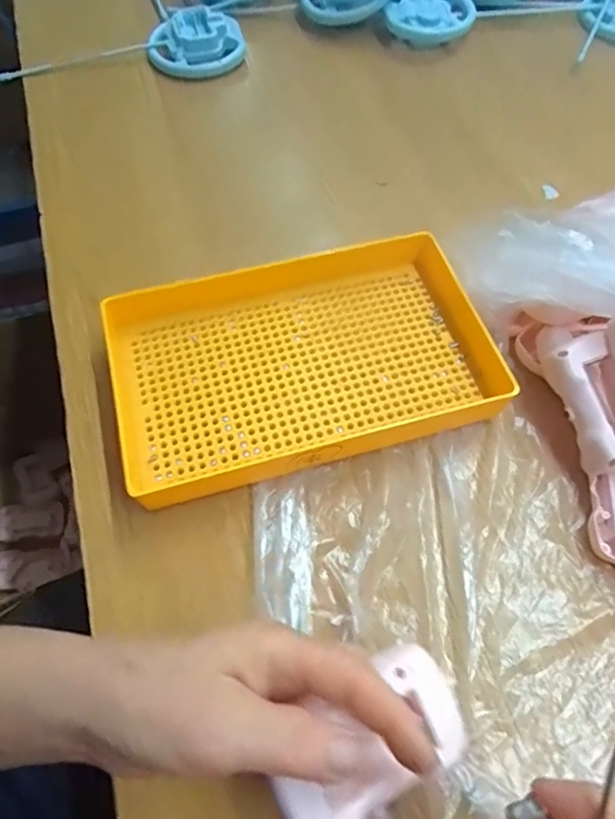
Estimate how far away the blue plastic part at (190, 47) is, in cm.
55.4
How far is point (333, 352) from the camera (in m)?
0.346
